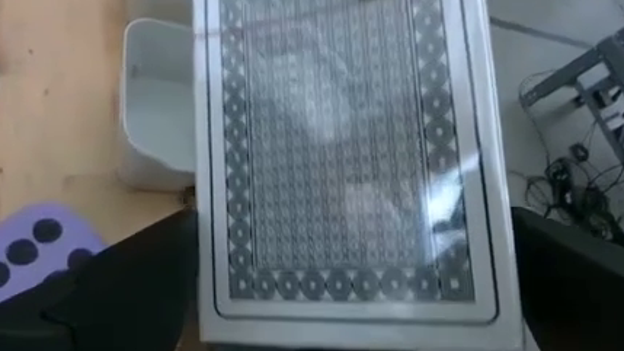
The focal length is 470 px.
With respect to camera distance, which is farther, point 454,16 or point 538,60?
point 538,60

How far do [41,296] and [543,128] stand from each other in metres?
2.98

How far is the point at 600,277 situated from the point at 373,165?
0.139ft

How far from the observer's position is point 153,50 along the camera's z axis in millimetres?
440

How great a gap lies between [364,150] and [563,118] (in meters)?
3.19

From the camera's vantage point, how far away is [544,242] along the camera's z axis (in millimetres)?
87

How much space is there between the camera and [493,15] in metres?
3.02

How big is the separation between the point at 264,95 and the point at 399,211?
0.127 feet

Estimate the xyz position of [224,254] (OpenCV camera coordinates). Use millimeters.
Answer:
(-19, 17, 103)

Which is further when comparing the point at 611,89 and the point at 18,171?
the point at 611,89

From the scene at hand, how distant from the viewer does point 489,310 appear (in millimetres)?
86

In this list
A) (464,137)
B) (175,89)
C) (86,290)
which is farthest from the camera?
(175,89)

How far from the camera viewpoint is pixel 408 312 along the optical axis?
91 mm

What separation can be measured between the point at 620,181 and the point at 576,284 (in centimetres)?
305.0

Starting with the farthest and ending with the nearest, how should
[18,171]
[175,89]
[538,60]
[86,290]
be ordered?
[538,60] → [175,89] → [18,171] → [86,290]

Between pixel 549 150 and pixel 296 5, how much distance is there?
2833mm

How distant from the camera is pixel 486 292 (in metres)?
0.09

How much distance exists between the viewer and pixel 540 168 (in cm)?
248.7

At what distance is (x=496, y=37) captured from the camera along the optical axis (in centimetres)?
296.0

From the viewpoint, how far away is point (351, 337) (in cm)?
9.4

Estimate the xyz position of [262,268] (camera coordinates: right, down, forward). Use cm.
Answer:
(-1.0, 2.0, 10.0)

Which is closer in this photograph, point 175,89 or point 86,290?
point 86,290

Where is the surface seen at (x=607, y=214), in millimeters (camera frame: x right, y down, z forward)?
(1524, 200, 2455)
